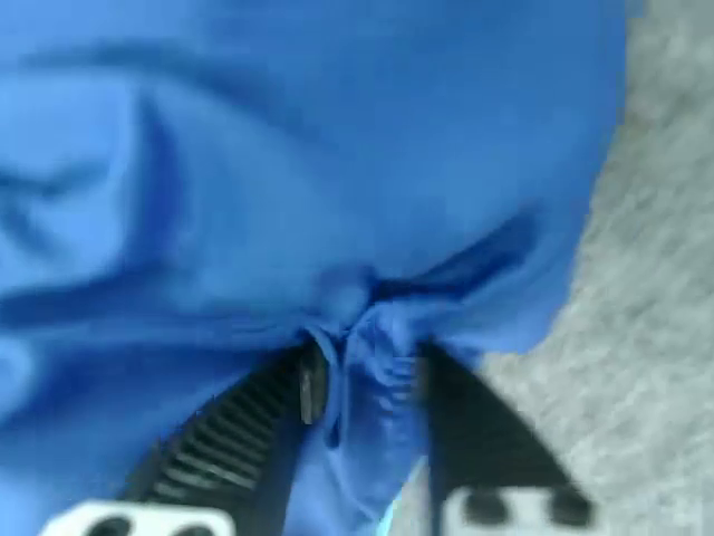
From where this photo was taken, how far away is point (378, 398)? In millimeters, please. Looks like 119mm.
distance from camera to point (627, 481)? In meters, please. The camera is 0.149m from point (627, 481).
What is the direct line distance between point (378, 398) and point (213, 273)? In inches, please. I'd say 1.9in.
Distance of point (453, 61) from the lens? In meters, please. I'd estimate 0.087m.
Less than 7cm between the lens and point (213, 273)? Nope
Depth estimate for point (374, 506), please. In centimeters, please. 12.7cm from the camera.
